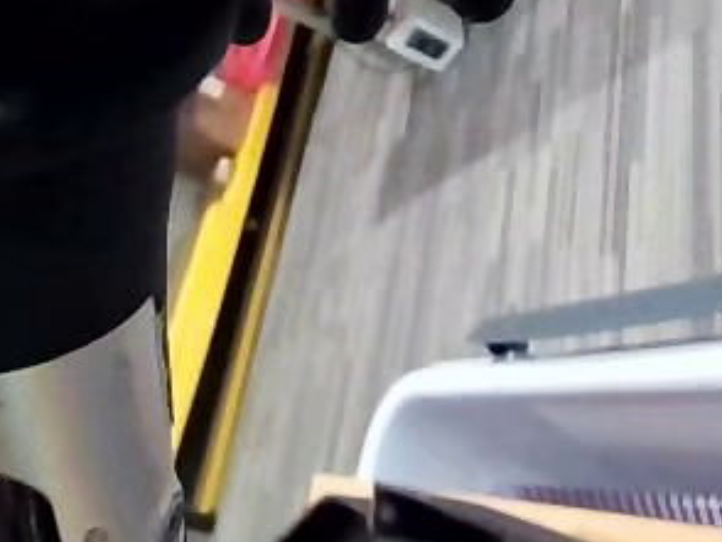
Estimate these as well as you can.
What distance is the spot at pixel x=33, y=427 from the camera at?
About 0.07 meters.
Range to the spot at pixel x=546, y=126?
About 1.31 meters.
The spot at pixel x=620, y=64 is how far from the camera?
About 1.19 meters.
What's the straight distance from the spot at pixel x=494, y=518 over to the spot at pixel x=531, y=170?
About 1.10 meters.
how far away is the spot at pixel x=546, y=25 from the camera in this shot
About 1.42 meters.
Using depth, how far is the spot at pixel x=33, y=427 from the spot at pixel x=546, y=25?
About 1.47 meters.
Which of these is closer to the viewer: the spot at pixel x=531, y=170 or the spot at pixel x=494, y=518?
The spot at pixel x=494, y=518.
